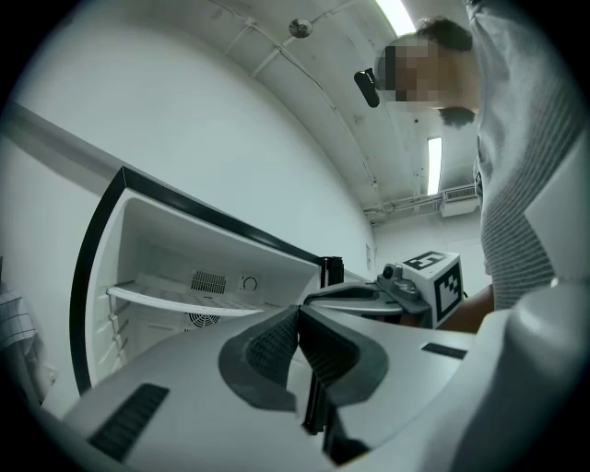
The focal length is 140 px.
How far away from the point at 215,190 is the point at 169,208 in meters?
0.689

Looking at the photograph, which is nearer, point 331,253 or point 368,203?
point 331,253

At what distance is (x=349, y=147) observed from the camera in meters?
1.843

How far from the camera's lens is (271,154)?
108.2cm

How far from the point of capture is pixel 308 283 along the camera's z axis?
1.114 feet

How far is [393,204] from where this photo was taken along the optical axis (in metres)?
2.505

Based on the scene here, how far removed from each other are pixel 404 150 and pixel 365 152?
0.689 meters

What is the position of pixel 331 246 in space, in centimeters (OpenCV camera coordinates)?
(41.3, 11.4, 159.1)

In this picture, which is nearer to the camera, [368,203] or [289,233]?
[289,233]

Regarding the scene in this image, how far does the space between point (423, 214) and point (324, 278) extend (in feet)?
13.490

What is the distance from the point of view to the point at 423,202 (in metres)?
2.549

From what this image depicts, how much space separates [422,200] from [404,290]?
381.4 cm

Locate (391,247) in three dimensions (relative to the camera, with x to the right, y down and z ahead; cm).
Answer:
(240.9, 27.1, 312.0)

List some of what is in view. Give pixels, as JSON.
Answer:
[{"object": "thin white shelf", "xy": [175, 298]}]

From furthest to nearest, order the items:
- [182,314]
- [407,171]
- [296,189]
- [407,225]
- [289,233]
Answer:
[407,225] → [407,171] → [296,189] → [289,233] → [182,314]

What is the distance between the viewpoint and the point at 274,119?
118.3 centimetres

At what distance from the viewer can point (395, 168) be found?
212.2 centimetres

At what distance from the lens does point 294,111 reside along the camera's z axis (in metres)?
1.446
